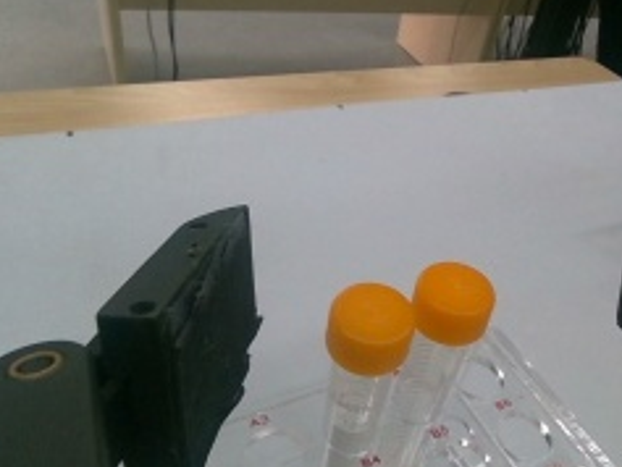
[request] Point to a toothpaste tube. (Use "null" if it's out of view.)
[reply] null
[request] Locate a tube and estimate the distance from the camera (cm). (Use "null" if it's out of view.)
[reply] <363, 405>, 14.6 centimeters
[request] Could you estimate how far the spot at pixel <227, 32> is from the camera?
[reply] 226.9 centimeters, roughly.
